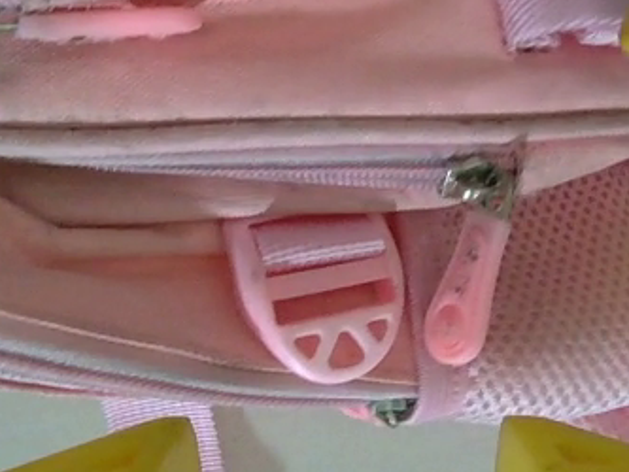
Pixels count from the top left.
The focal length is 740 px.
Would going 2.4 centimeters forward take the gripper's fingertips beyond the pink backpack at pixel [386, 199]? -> Nope.
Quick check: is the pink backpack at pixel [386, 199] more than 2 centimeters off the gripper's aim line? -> Nope.
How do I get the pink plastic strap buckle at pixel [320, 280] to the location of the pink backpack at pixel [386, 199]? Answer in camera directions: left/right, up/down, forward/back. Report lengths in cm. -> Right 1.3 centimeters, up 1.5 centimeters, forward 0.7 centimeters.
